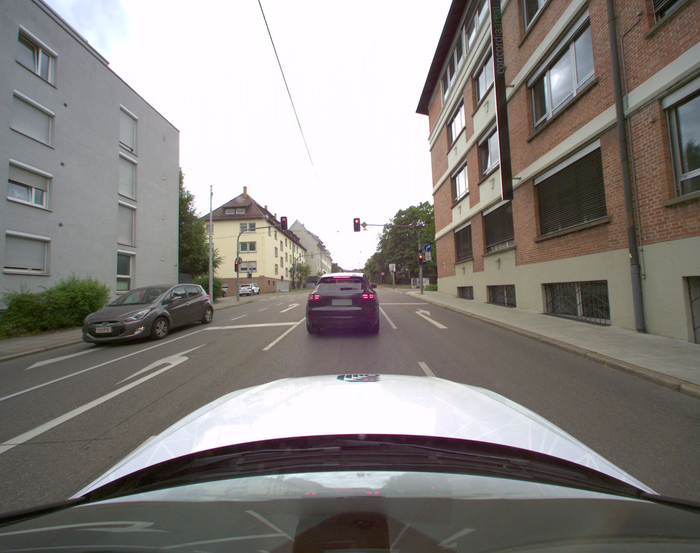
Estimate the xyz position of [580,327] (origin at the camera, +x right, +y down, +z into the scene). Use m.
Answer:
(5.74, 1.31, 6.67)

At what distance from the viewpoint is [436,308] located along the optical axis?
12.6 m

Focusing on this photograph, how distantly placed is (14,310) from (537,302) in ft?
65.0

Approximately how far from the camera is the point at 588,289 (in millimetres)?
7549

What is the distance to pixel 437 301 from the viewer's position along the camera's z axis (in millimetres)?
14532

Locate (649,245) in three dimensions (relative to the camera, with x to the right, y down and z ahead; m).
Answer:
(6.47, -0.63, 5.74)

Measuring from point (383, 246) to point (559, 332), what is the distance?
4647cm

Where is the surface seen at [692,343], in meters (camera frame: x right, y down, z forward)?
(6.27, 1.26, 4.87)

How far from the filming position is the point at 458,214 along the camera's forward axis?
1622 centimetres

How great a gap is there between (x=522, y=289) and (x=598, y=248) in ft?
11.2

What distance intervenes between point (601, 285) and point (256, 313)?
1259cm

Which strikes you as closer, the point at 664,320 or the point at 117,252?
the point at 664,320

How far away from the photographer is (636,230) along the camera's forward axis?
5999 millimetres

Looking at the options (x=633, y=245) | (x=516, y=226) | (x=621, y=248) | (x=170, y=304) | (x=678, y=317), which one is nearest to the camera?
(x=678, y=317)

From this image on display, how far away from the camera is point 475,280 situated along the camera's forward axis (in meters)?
14.2

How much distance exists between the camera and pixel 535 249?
371 inches

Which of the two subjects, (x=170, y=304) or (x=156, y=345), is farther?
(x=170, y=304)

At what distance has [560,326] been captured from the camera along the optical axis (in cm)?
686

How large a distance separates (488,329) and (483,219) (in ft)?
25.7

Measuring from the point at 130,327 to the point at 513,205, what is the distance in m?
13.9

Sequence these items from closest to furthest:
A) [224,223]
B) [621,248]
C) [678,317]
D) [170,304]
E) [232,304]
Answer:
[678,317] < [621,248] < [170,304] < [232,304] < [224,223]

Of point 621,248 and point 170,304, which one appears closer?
point 621,248

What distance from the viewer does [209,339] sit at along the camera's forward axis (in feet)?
23.1
